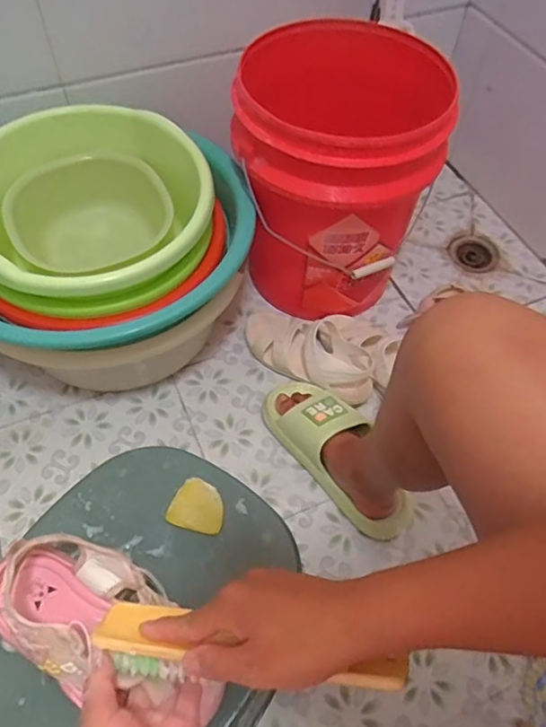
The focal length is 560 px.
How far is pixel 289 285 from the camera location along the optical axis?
97.3 cm

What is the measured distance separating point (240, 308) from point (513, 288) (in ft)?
1.780

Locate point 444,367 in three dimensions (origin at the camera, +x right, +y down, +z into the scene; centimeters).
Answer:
(12.0, 0.3, 39.0)

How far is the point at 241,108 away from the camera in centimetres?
77.0

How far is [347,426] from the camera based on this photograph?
0.811 metres

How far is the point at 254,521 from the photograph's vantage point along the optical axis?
0.516 meters

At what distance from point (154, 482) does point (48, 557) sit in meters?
0.110

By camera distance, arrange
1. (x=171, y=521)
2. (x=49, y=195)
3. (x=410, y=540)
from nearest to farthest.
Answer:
(x=171, y=521)
(x=410, y=540)
(x=49, y=195)

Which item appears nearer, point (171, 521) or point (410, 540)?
point (171, 521)

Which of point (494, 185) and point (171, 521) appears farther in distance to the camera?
point (494, 185)

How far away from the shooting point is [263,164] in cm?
78.1

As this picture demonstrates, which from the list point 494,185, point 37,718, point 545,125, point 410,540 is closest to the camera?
point 37,718

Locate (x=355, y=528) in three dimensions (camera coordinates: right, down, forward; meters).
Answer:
(0.118, 0.236, 0.804)

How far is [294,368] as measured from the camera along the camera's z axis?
93.3cm

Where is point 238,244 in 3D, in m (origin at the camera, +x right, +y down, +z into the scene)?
(-0.051, -0.176, 0.827)

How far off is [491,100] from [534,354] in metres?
0.959

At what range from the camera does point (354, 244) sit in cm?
85.7

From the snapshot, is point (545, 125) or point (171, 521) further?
point (545, 125)

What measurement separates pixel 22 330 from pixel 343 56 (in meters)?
0.617

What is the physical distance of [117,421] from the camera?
0.896m

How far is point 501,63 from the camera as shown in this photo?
1.115 metres

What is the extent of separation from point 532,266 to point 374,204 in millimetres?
534

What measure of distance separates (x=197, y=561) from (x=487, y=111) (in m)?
1.073
